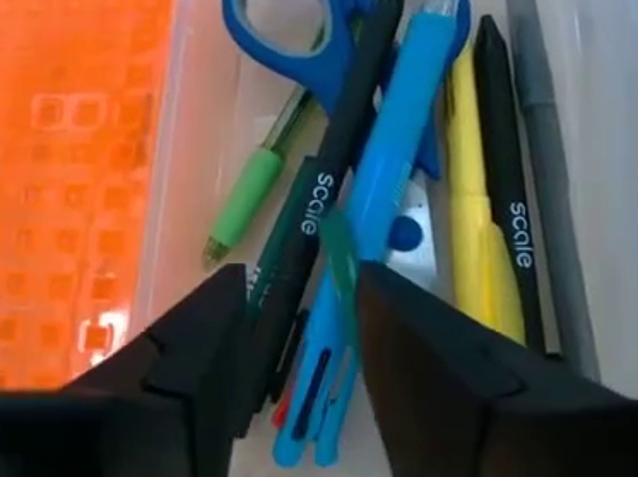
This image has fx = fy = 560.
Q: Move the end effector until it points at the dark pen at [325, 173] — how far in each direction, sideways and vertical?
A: 1.0cm to the right, 0.6cm up
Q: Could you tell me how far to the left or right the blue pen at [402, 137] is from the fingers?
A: 3.1cm to the right
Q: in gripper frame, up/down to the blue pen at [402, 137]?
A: 1.8cm up
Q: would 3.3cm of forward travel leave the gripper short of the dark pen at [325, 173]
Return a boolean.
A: true
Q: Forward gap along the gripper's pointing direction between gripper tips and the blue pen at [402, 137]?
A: 5.2cm
